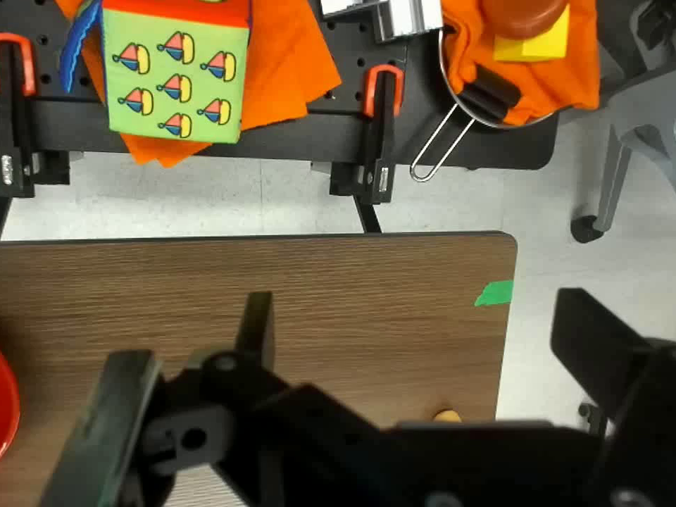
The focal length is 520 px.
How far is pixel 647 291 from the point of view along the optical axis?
5.355 ft

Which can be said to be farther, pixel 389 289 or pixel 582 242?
pixel 582 242

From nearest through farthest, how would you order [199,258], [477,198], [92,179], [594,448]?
1. [594,448]
2. [199,258]
3. [92,179]
4. [477,198]

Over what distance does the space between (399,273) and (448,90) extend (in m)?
0.173

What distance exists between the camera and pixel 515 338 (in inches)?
60.66

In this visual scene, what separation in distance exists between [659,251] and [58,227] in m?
1.667

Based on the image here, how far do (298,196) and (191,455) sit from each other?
3.765 ft

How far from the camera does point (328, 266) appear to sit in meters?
0.471

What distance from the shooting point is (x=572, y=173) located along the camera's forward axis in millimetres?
1445

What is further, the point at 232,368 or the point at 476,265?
the point at 476,265

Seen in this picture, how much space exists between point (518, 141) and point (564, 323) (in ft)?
1.332

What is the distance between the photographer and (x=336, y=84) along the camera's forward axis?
44.5 centimetres

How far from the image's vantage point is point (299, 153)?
464 millimetres

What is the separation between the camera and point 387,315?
1.636 feet

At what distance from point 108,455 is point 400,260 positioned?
1.361 feet

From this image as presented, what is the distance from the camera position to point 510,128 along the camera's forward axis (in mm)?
495

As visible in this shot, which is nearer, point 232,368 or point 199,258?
point 232,368

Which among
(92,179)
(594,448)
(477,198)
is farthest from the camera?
(477,198)

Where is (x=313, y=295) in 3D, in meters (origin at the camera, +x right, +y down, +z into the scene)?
(-0.023, 0.039, 0.474)

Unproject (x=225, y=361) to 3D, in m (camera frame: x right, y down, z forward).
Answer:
(-0.025, 0.024, 0.115)

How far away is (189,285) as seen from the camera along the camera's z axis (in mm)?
443

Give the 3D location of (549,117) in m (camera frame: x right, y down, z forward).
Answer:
(0.216, -0.139, 0.535)

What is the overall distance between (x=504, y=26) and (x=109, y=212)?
96.3 cm
